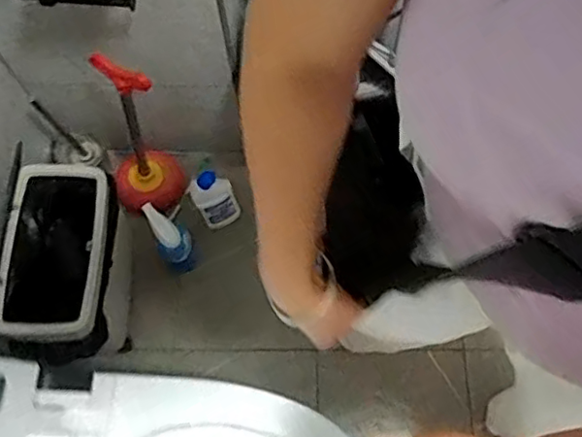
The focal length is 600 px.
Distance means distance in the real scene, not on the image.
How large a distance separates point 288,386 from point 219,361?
15.3cm

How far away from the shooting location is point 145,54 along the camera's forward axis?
1.050 metres

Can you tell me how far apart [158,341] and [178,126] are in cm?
48.6

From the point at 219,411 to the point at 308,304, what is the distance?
47.2cm

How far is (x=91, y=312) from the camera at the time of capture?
1.078 meters

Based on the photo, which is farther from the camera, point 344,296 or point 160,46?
point 160,46

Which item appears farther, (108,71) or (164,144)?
(164,144)

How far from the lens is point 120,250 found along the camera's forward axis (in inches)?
52.75

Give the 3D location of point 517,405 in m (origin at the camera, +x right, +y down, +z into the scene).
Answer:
(0.429, 0.347, 1.195)

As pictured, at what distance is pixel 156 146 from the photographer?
1.415m

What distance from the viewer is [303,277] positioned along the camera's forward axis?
1.604ft

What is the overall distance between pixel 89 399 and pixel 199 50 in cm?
60.7

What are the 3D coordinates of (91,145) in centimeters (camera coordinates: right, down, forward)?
(-46.6, -17.4, 139.1)

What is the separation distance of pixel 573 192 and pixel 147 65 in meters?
0.972

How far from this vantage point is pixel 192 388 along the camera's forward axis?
90.8 centimetres

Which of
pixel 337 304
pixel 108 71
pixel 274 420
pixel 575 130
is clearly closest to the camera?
pixel 575 130

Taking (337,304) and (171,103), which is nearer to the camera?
(337,304)

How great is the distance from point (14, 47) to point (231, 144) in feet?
1.952

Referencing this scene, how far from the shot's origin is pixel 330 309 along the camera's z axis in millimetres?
504

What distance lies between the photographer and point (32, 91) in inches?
44.81

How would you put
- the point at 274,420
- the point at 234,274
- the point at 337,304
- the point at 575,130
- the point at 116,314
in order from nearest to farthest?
the point at 575,130 < the point at 337,304 < the point at 274,420 < the point at 116,314 < the point at 234,274

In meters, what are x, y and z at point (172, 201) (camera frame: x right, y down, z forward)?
(-0.284, -0.045, 1.438)

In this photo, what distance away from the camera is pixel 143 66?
3.530 feet
